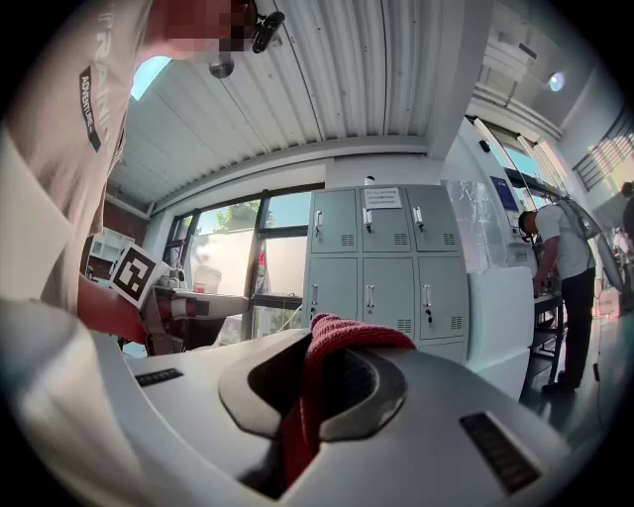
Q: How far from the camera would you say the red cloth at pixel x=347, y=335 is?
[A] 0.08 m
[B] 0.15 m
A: [A] 0.08 m
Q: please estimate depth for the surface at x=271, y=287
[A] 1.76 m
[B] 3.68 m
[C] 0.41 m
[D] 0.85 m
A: [A] 1.76 m
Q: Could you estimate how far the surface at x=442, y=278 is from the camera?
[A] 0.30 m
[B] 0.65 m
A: [B] 0.65 m
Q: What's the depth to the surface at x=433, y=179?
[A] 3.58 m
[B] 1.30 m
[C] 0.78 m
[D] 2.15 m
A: [B] 1.30 m
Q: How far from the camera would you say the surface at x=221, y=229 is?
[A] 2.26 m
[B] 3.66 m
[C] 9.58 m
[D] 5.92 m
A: [A] 2.26 m
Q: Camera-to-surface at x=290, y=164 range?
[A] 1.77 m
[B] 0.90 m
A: [A] 1.77 m
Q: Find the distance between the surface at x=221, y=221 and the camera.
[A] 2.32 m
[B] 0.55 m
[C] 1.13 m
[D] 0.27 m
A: [A] 2.32 m
